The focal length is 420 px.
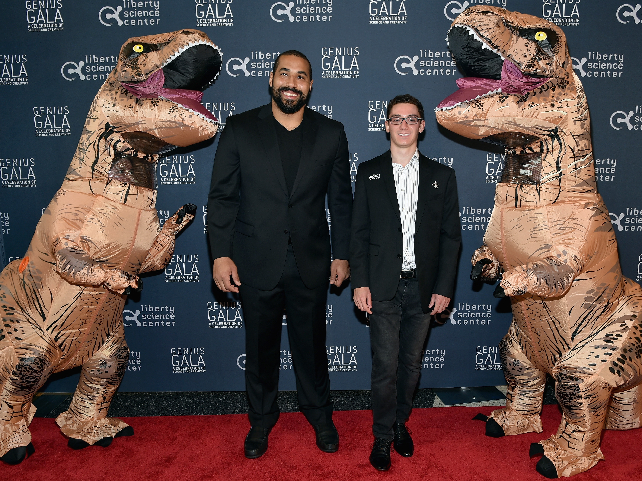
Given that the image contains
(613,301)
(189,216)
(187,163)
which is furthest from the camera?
(187,163)

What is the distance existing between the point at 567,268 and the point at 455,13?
70.7 inches

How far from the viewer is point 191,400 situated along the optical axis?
294cm

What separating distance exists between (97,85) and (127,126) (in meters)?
0.91

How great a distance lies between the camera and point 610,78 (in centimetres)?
268

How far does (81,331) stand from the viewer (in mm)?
2194

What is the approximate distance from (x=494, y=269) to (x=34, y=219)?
3.00m

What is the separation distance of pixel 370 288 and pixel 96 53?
92.4 inches

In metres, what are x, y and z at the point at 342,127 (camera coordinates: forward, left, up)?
(2.28, -0.12, 0.62)

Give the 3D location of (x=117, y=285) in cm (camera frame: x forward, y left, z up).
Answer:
(200, 96, -21)

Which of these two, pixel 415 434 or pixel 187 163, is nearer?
pixel 415 434

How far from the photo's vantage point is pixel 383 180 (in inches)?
83.0

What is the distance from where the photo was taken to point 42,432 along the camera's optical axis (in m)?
2.52

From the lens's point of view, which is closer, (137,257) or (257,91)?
(137,257)

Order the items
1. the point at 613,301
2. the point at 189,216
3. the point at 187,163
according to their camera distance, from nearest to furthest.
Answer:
the point at 613,301 → the point at 189,216 → the point at 187,163

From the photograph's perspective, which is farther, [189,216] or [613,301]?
[189,216]

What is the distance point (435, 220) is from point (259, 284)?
968 millimetres

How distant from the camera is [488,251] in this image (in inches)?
86.7

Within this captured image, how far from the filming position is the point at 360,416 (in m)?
2.62

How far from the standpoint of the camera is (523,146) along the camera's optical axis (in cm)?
202

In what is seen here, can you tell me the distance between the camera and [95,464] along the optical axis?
2.23 metres

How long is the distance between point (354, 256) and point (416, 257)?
31 centimetres

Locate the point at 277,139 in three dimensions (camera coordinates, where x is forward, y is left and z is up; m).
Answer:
(2.16, 0.22, 0.52)
